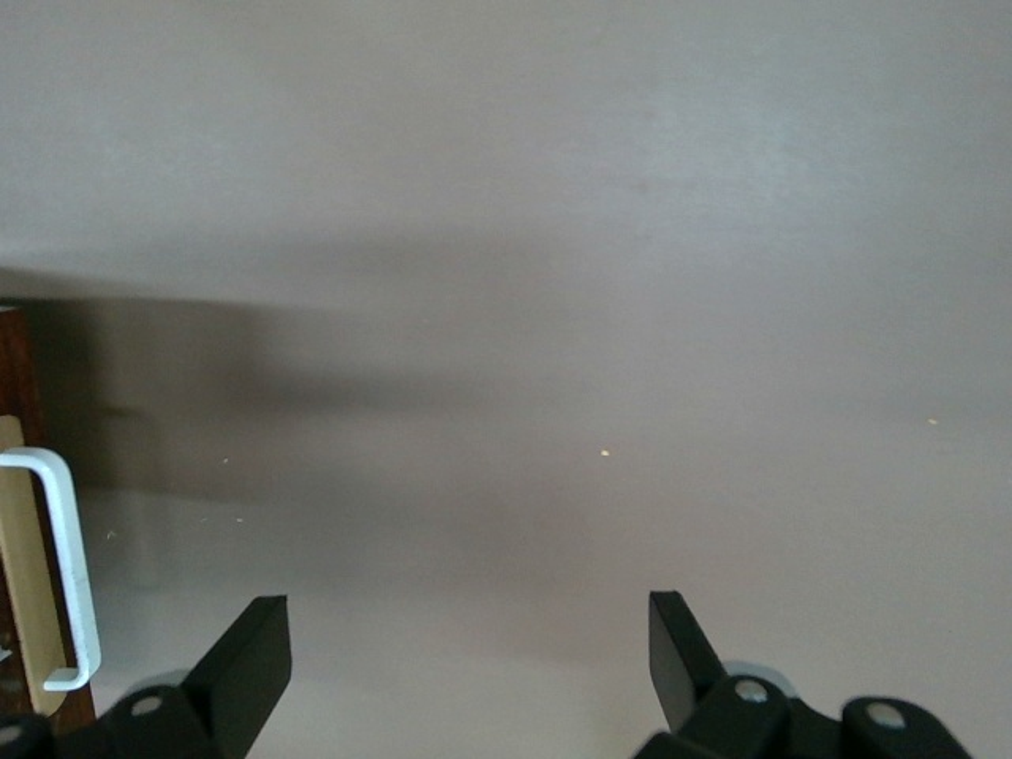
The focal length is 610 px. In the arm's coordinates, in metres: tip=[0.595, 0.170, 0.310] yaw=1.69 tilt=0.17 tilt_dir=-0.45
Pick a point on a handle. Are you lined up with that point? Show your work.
Handle: at (64, 577)
Where the gripper would land: (530, 353)
Gap right in the picture ≈ -0.281 m
Gap up in the picture ≈ -0.112 m
Picture right, in the arm's axes = (cos(yaw), sin(yaw)) = (cos(1.69), sin(1.69)) = (-0.119, 0.993)
Picture up, in the arm's axes = (-sin(yaw), cos(yaw)) = (-0.993, -0.119)
Move = gap right × picture right + gap up × picture up = -0.281 × (-0.119, 0.993) + (-0.112) × (-0.993, -0.119) = (0.145, -0.266) m
New position = tip + move = (0.595, 0.170) + (0.145, -0.266) = (0.740, -0.096) m
Length of the move = √(0.145² + (-0.266)²) = 0.303 m
Lined up (within 0.02 m)? 0.303 ≥ 0.02, so no
